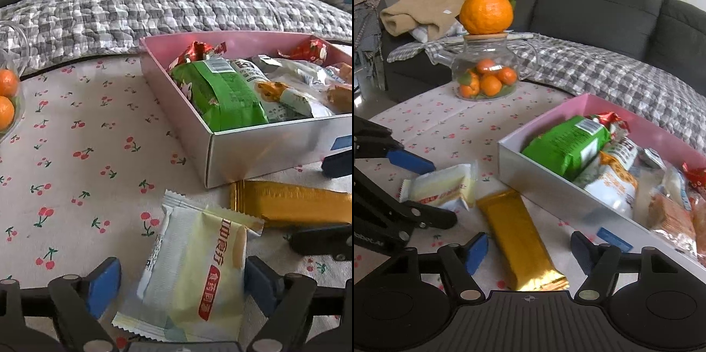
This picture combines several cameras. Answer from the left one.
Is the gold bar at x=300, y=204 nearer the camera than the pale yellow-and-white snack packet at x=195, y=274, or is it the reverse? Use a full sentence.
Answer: The nearer to the camera, of the gold bar at x=300, y=204 and the pale yellow-and-white snack packet at x=195, y=274, is the pale yellow-and-white snack packet.
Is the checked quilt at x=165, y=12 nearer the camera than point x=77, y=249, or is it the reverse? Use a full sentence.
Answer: The nearer to the camera, of the checked quilt at x=165, y=12 and point x=77, y=249, is point x=77, y=249.
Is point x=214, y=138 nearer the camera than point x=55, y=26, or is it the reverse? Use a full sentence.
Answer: The nearer to the camera, of point x=214, y=138 and point x=55, y=26, is point x=214, y=138.
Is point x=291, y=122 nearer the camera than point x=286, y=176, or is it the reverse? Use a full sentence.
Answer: The nearer to the camera, of point x=291, y=122 and point x=286, y=176, is point x=291, y=122.
